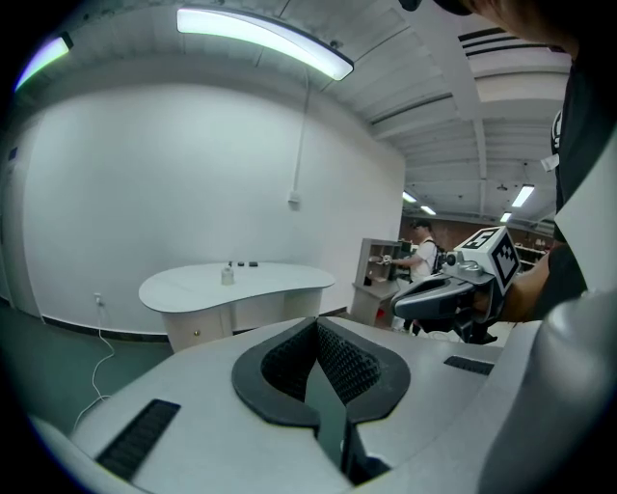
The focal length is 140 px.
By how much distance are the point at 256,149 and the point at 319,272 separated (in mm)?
1112

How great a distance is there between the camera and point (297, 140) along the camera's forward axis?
1135 mm

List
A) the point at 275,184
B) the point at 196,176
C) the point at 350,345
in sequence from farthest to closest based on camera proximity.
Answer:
the point at 275,184 → the point at 196,176 → the point at 350,345

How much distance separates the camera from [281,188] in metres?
1.167

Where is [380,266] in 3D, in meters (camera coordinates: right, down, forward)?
(1.060, 0.301, 2.053)

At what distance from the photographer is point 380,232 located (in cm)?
198.1

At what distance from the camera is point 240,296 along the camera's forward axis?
629 mm

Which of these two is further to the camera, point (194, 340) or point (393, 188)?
point (393, 188)

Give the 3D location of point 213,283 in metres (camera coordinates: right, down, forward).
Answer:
(-0.523, 0.198, 0.697)

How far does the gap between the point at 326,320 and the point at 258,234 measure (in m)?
1.143

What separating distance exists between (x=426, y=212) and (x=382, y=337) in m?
6.203

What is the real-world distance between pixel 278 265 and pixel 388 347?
1.158 metres

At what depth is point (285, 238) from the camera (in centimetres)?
127.2

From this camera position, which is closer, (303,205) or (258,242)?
(258,242)

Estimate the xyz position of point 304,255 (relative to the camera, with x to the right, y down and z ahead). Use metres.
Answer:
(-0.054, 0.081, 1.399)

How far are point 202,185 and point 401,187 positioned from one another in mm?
2684

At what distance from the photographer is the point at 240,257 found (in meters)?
1.103

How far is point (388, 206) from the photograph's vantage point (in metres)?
1.981

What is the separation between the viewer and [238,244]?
1.080 metres

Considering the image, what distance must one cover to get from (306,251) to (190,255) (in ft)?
3.235

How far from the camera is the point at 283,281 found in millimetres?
883

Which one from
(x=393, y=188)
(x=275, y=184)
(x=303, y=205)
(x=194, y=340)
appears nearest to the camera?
(x=194, y=340)

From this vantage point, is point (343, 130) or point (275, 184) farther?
point (343, 130)
